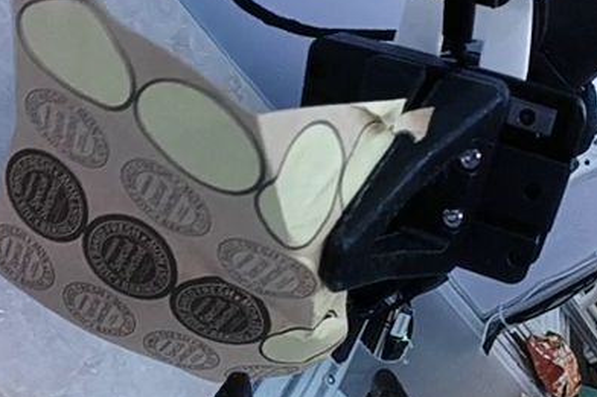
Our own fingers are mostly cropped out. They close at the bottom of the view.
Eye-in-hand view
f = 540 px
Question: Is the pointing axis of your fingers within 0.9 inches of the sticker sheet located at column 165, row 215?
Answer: No

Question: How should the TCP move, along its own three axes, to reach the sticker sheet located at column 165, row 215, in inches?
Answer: Left 1.2 inches; up 0.8 inches; forward 1.2 inches

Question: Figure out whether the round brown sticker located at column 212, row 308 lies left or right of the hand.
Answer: Left

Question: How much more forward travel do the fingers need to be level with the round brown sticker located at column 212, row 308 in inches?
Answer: 1.3 inches

